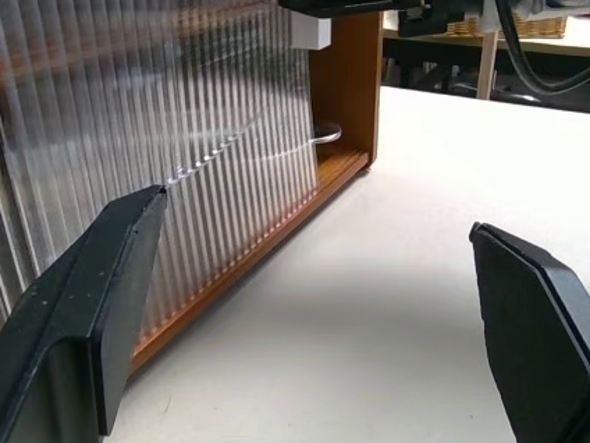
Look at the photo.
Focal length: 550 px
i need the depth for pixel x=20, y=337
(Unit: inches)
I'd estimate 2.6 inches.
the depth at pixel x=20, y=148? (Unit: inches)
It's 7.4 inches away.
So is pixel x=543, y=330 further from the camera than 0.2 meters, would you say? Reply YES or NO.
NO
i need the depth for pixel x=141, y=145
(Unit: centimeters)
Its depth is about 23.6 centimeters.
